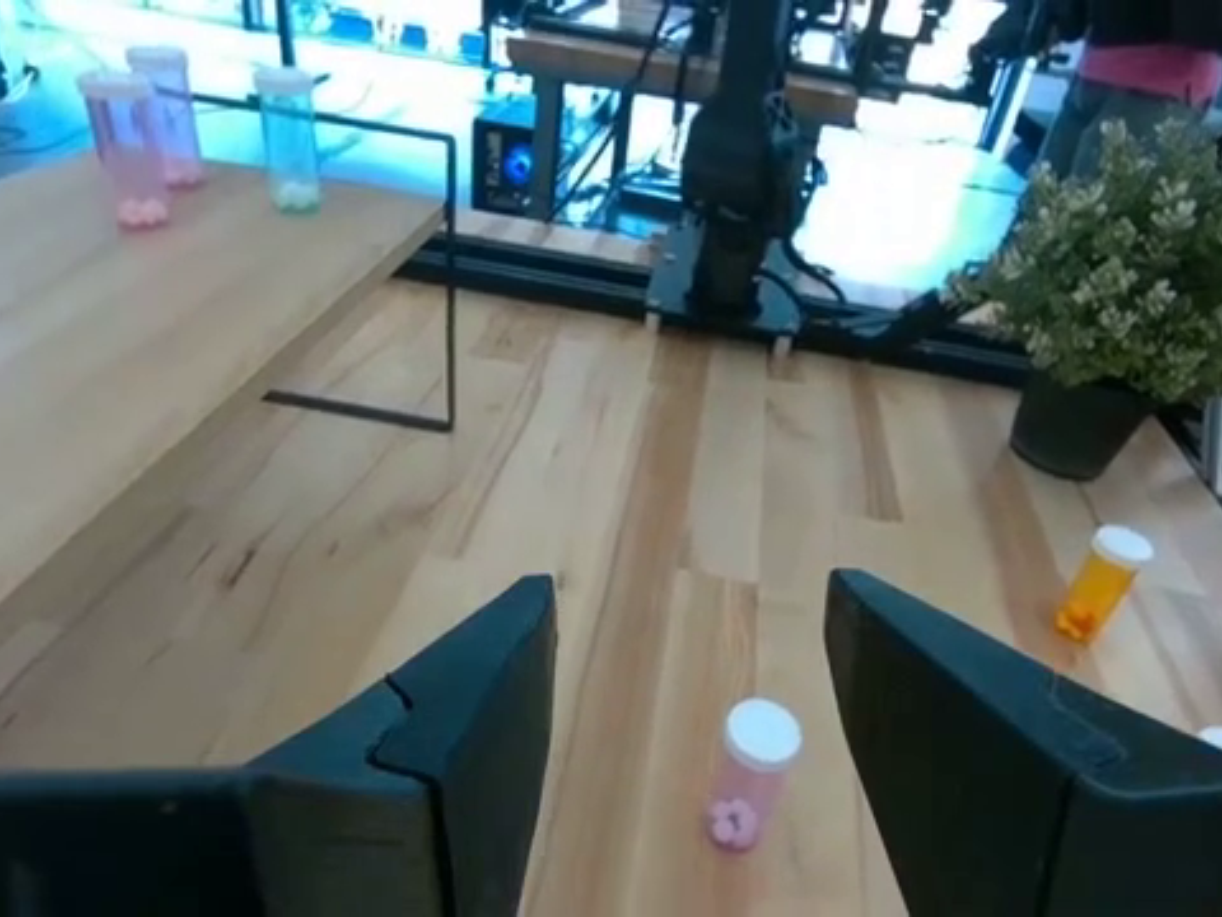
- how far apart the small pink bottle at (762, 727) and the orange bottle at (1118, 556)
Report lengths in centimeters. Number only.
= 23.5
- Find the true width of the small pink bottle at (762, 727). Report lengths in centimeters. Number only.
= 2.2
